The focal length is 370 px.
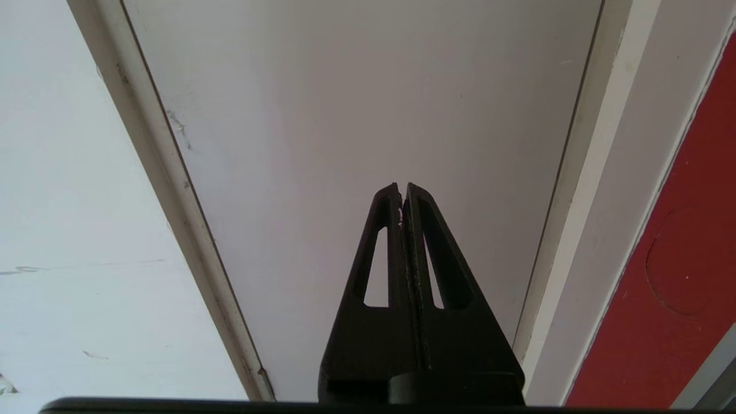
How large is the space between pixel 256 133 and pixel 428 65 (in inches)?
9.38

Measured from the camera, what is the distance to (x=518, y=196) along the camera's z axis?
57.4cm

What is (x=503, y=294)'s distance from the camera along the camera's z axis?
2.290ft

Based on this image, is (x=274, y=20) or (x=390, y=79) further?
(x=390, y=79)

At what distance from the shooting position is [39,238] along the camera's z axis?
1.790 feet

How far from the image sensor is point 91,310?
2.084 feet

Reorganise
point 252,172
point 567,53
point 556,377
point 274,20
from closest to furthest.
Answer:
point 274,20 → point 567,53 → point 252,172 → point 556,377

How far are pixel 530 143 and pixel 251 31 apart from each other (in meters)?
0.388

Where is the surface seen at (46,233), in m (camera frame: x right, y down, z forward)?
(-0.472, 0.029, 0.541)

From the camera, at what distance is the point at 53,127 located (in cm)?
45.1

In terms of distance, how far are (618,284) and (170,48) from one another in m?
0.744

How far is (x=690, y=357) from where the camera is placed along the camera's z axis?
499mm

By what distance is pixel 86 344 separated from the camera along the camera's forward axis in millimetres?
686

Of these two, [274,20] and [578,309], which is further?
[578,309]

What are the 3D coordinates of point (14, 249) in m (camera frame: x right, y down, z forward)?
(-0.532, 0.055, 0.554)

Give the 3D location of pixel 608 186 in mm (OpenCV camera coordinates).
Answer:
(332, -37, 524)

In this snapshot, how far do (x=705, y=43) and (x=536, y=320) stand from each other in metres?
0.508

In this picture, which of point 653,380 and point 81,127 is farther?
point 653,380

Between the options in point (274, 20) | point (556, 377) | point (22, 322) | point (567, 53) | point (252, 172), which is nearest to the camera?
point (274, 20)

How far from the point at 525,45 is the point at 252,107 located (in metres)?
0.344

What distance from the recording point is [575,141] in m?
0.526

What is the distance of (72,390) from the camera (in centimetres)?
77.1

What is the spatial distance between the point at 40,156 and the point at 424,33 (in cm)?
50.4
